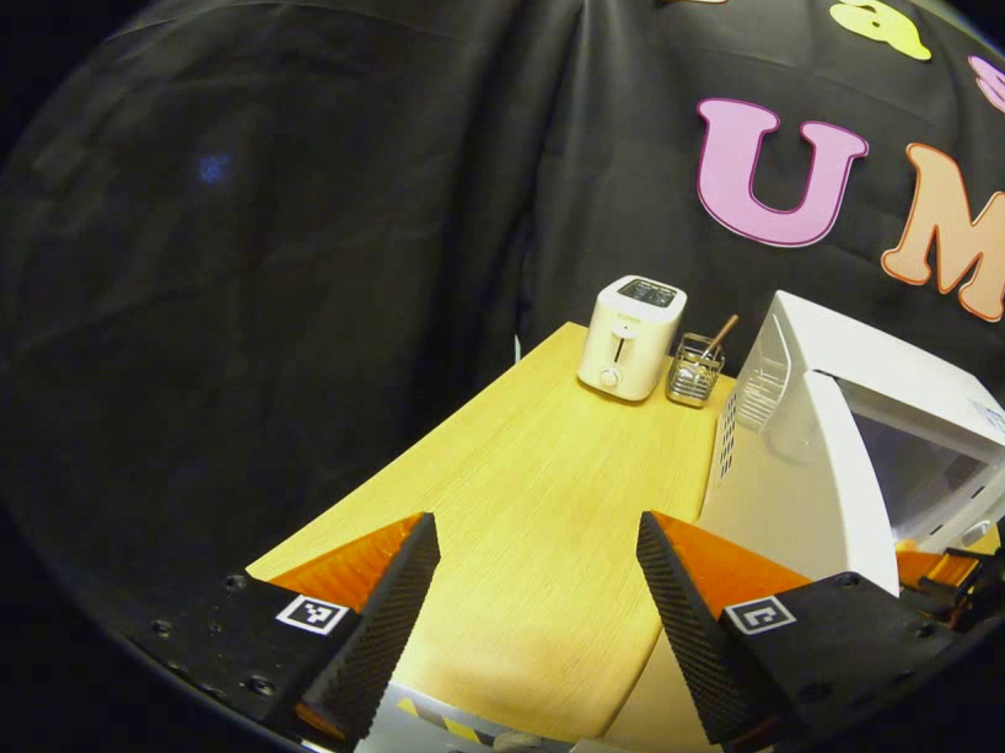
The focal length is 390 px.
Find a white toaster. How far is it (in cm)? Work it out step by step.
Pixel: (630, 337)
Endpoints: (589, 324), (667, 350)
Size in pixels = √((667 - 589)² + (350 - 324)²) = 82 px
Physical size ≈ 12.1 cm
Distance from the camera = focal length · physical size / size in pixels = 390 · 12.1 / 82 = 57.5 cm
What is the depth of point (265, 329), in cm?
35.3
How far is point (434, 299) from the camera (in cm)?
58.6
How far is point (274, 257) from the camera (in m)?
0.335
